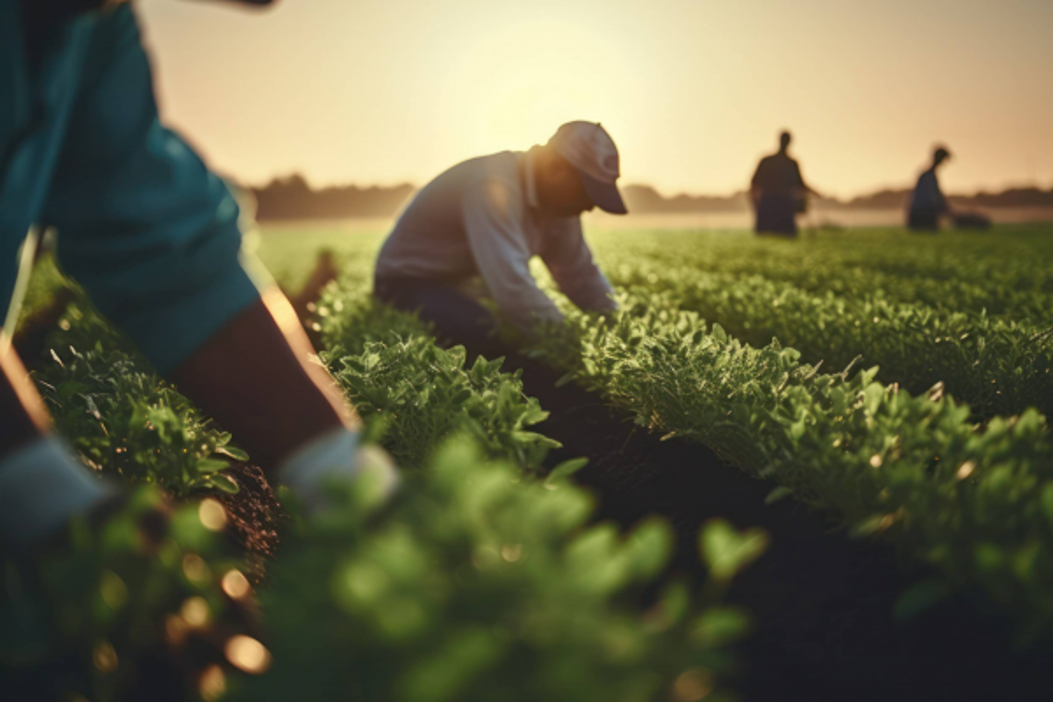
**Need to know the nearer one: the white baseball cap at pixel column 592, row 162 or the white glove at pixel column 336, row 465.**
The white glove

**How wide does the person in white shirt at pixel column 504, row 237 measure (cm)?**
54 cm

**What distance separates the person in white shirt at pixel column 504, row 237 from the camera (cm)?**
221 cm

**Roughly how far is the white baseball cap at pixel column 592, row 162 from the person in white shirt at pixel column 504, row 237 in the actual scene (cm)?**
32 cm

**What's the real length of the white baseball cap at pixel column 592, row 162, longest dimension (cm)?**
27 cm

